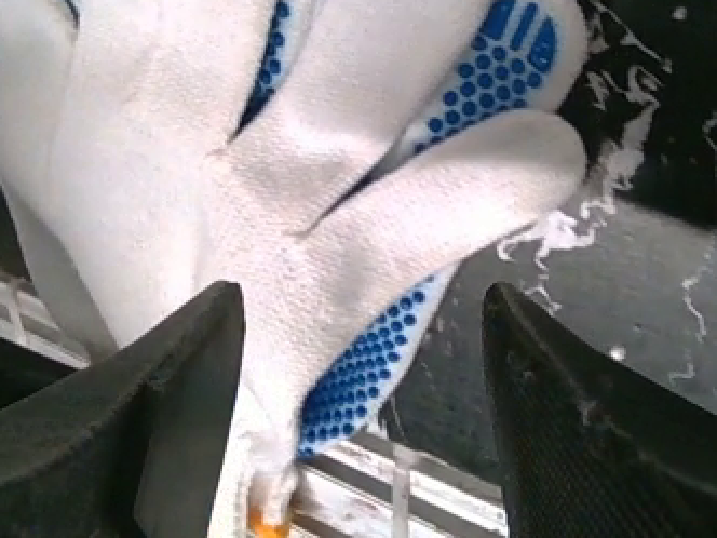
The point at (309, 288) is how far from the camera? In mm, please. About 184 mm
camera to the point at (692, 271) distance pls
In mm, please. About 164 mm
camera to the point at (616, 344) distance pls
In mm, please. About 182 mm
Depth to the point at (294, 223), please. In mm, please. About 184 mm
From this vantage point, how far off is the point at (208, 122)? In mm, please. About 190 mm
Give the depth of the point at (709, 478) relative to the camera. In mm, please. About 66 mm
